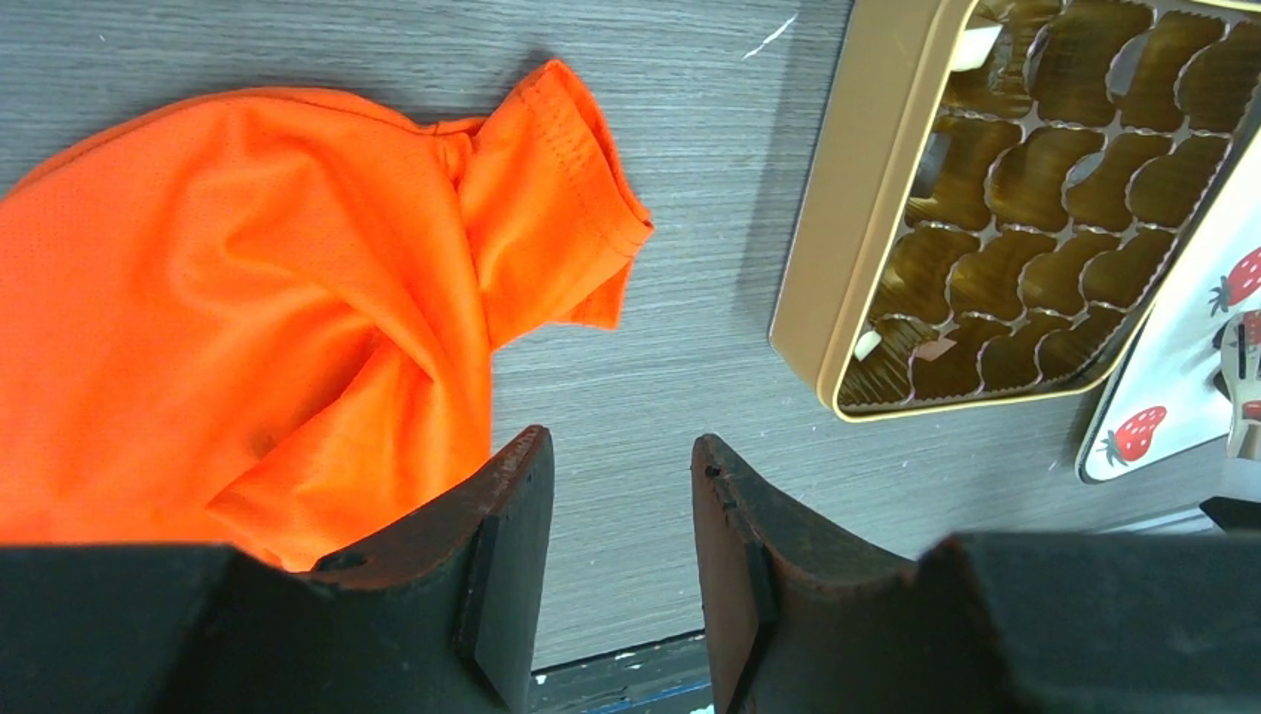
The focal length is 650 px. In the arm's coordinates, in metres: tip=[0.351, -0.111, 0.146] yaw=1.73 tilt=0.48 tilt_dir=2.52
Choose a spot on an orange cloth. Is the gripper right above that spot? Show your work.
Orange cloth: at (281, 259)
Where the gripper would land: (522, 266)
Offset right in the picture ≈ -0.078 m
Offset up in the picture ≈ 0.014 m
Picture right, in the arm's axes = (cos(yaw), sin(yaw)) = (cos(1.73), sin(1.73)) = (-0.159, 0.987)
Picture up, in the arm's axes = (-sin(yaw), cos(yaw)) = (-0.987, -0.159)
Move = offset right × picture right + offset up × picture up = -0.078 × (-0.159, 0.987) + 0.014 × (-0.987, -0.159) = (-0.001, -0.079) m
Goal = tip + move = (0.351, -0.111) + (-0.001, -0.079) = (0.350, -0.190) m
Length of the move = √((-0.001)² + (-0.079)²) = 0.079 m
Lined up (within 0.02 m)? 0.079 ≥ 0.02, so no
